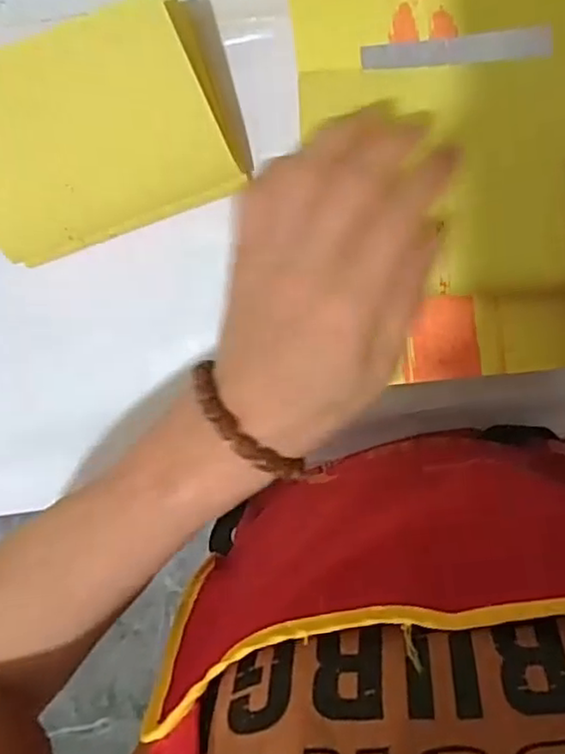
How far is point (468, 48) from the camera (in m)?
0.31
